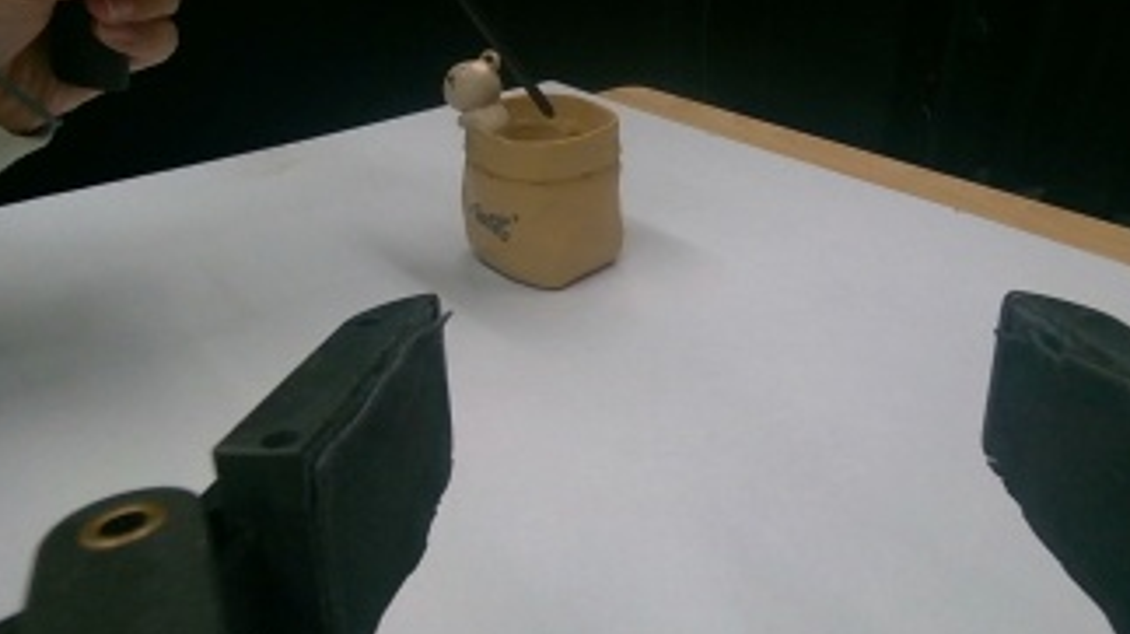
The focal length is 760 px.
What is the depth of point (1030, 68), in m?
1.808
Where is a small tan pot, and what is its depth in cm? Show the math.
Position in the image: (540, 187)
Opposite edges: (463, 190), (617, 190)
Apparent span = 617 − 463 = 154 px
Real span ≈ 7.6 cm
Distance from the camera = focal length × real span / apparent span = 760 × 7.6 / 154 = 37.5 cm
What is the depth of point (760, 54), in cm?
158.0
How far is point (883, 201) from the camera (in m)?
0.475
